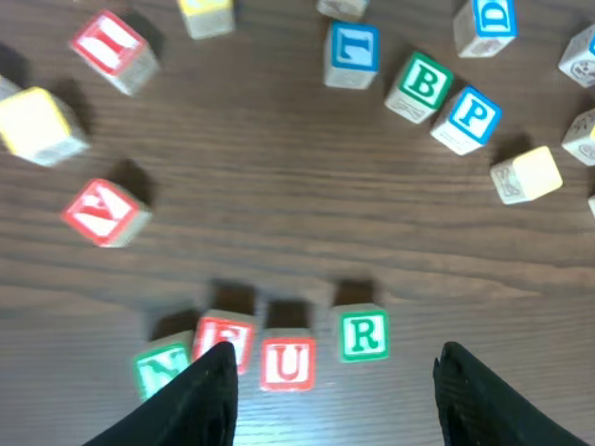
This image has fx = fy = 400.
Suppose a camera move to centre the pale-yellow-topped wooden cube @ (35,122) is too large. Which side of centre will the pale-yellow-topped wooden cube @ (35,122) end up on, left or right?
(a) left
(b) right
b
Swiping the pale yellow cube @ (524,177) toward the gripper: right or left, from the camera's view?
(a) left
(b) right
a
Put a dot at the midpoint of the pale yellow cube @ (524,177) and the pale-yellow-topped wooden cube @ (35,122): is the pale yellow cube @ (524,177) to the dot's right or left?
(a) left
(b) right
b
